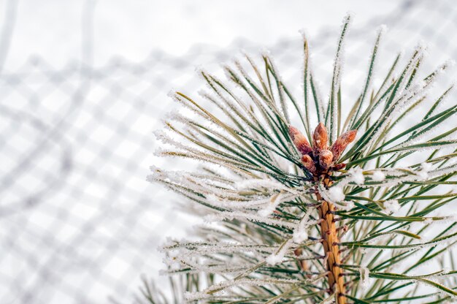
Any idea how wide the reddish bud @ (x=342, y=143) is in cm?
0.4 centimetres
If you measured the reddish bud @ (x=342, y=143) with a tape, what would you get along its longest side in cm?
1.2 centimetres
